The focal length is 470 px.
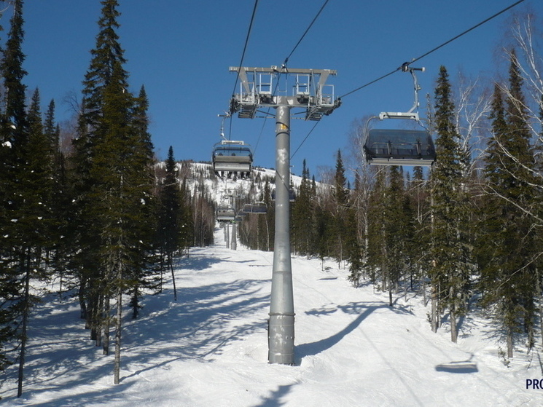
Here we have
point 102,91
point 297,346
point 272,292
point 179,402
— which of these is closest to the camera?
point 179,402

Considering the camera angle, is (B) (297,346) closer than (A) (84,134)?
Yes

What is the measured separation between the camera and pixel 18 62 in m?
24.0

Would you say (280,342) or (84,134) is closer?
(280,342)

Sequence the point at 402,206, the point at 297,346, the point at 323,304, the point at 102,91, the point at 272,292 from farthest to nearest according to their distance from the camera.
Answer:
1. the point at 402,206
2. the point at 323,304
3. the point at 102,91
4. the point at 297,346
5. the point at 272,292

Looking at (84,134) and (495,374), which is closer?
(495,374)

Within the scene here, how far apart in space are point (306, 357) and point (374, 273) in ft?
69.8

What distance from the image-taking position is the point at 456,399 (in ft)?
53.3

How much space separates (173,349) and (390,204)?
19.9 meters

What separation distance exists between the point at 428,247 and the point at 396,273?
6.80 m

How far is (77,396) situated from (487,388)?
14780mm

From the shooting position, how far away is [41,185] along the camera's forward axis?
65.9 feet

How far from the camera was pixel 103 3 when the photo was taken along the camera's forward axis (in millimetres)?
26164

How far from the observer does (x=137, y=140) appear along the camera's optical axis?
2099cm

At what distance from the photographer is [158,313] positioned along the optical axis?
1169 inches

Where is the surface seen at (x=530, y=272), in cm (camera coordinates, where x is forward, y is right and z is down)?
(2424, 1345, 360)

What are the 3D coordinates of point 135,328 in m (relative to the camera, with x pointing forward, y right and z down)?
(26.35, -7.70, 7.08)

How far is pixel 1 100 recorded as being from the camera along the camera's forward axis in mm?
21963

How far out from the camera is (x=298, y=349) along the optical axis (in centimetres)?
1884

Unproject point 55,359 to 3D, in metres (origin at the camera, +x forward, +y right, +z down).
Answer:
(20.23, -9.35, 6.76)

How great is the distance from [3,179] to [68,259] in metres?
5.61

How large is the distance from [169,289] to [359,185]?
19.3 meters

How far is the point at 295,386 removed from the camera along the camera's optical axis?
47.6 ft
